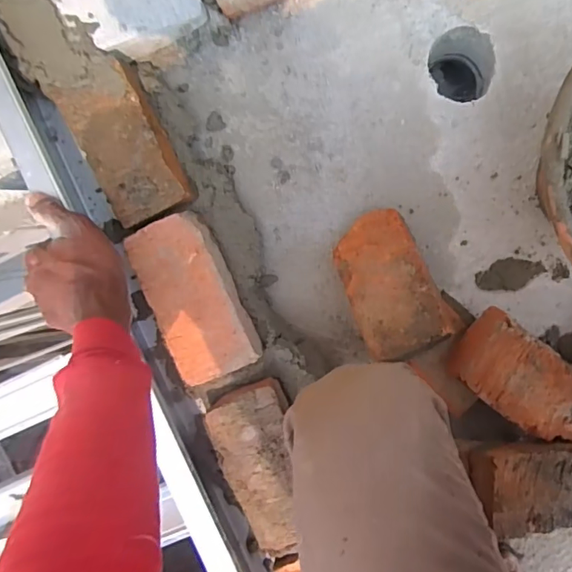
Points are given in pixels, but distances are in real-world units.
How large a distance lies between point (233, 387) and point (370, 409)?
0.834 feet

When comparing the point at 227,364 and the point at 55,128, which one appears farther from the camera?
the point at 55,128

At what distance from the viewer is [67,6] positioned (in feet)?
1.722

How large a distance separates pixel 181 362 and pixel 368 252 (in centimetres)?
23.9

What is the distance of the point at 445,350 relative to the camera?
1.773ft

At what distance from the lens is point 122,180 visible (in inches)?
21.17

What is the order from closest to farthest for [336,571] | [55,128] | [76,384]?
[336,571] → [76,384] → [55,128]

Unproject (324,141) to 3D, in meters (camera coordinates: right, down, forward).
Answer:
(0.048, -0.176, 0.575)

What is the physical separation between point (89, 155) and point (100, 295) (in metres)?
0.177

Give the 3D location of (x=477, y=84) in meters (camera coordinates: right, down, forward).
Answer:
(0.265, -0.280, 0.625)

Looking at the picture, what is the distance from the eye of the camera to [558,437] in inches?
20.17

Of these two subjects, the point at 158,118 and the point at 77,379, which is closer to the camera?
the point at 77,379

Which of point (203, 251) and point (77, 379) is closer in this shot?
point (77, 379)

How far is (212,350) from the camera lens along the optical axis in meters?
0.541

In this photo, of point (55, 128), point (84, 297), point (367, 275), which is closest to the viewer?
point (84, 297)

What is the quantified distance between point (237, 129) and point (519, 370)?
1.403 ft

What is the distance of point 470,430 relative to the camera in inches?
24.44

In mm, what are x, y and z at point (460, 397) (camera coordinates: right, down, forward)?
(205, 129, 542)

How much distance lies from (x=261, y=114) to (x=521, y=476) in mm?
502

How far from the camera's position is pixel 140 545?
333 mm

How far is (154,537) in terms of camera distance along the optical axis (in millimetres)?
345

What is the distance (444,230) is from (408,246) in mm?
80

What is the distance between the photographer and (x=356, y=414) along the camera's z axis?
1.149 ft
